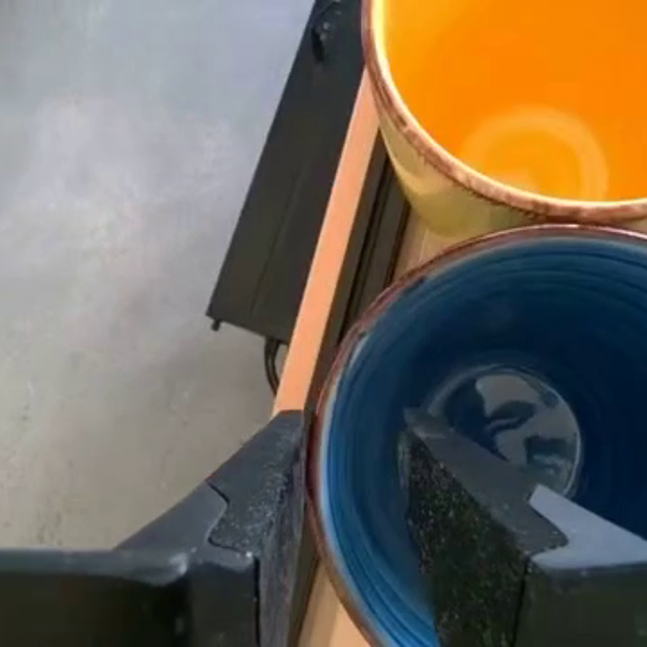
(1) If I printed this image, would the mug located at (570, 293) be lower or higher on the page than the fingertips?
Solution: higher
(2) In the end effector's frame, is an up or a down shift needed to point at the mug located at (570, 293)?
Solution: up
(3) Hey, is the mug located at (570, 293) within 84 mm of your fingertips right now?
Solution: yes
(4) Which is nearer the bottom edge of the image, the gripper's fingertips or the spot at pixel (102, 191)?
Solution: the gripper's fingertips
